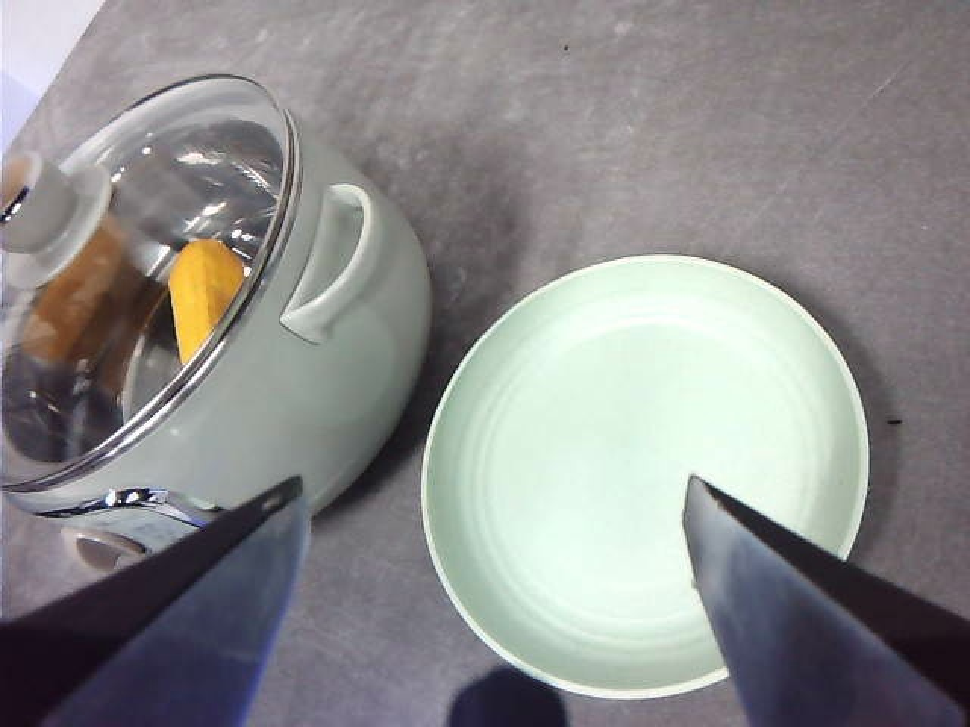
So, are my fingers currently right of the plate located at (644,371)? No
Relative to the photo, should the lid be pushed down or up so it arrives at the plate located at (644,371)? down
so is the corn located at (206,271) within 10 centimeters of the fingertips in a straight line or what? No
Which side should the lid be moved toward, right or left in this photo, to come in line with the gripper? right
